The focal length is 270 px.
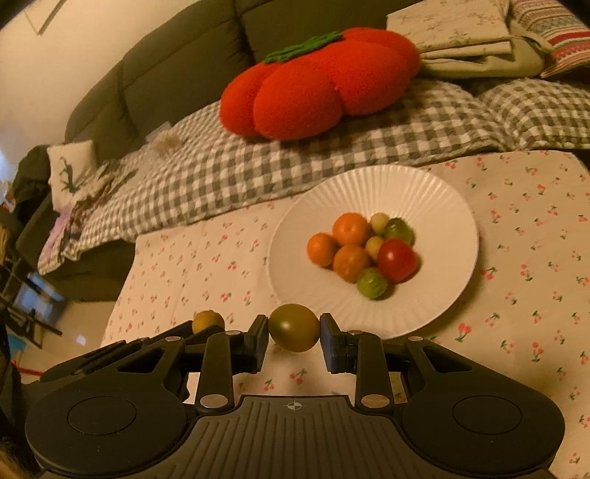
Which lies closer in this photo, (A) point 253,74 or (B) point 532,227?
(B) point 532,227

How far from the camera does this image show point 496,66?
0.992ft

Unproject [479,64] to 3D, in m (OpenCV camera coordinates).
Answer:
(0.334, -0.346, 0.326)

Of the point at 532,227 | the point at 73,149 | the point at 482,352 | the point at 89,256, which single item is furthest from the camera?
the point at 73,149

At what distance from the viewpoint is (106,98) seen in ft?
2.791

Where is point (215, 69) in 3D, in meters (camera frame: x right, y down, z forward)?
(-0.267, -0.611, 0.731)

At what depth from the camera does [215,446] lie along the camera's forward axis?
0.139ft

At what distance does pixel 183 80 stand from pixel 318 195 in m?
0.812

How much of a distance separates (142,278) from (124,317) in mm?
83

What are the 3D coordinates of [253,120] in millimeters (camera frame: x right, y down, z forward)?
(-64, -200, 375)

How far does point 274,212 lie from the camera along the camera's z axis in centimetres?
40.2

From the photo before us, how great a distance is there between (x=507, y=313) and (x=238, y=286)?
0.305m

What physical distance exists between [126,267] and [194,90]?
0.627 metres

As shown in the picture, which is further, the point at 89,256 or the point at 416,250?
the point at 89,256

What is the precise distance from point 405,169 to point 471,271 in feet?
0.495

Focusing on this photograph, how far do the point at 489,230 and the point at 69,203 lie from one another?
1453 millimetres

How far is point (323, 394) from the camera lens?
226mm

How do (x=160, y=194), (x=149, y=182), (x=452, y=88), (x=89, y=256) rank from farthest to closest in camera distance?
1. (x=89, y=256)
2. (x=149, y=182)
3. (x=160, y=194)
4. (x=452, y=88)

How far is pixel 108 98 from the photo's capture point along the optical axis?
0.850 m

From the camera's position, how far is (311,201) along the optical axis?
332 millimetres

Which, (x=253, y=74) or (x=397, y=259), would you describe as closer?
(x=397, y=259)

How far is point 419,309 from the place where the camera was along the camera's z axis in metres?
0.207

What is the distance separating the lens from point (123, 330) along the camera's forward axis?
389mm
